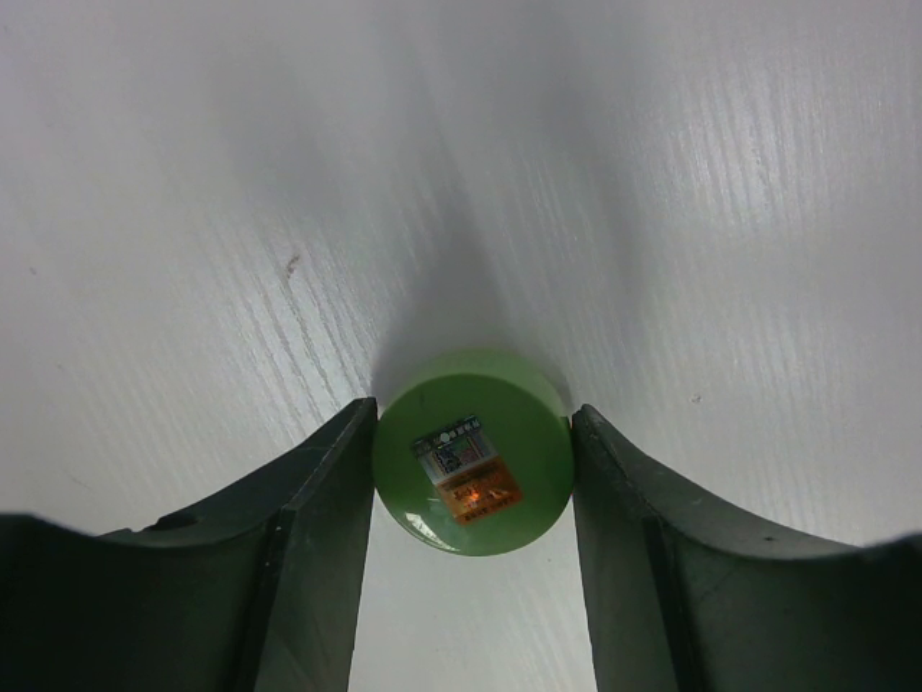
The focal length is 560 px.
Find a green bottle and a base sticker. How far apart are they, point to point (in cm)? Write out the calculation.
Green bottle: at (471, 440), depth ≈ 12.7 cm
Base sticker: at (471, 479), depth ≈ 13.0 cm
Offset across the image ≈ 0.9 cm
Depth offset = 13.0 - 12.7 = 0.3 cm
Straight-line distance = √(offset across the image² + depth offset²) = √(0.9² + 0.3²) = 0.9 cm
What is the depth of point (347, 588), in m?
0.11
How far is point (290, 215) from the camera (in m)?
0.14
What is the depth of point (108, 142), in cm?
13.4
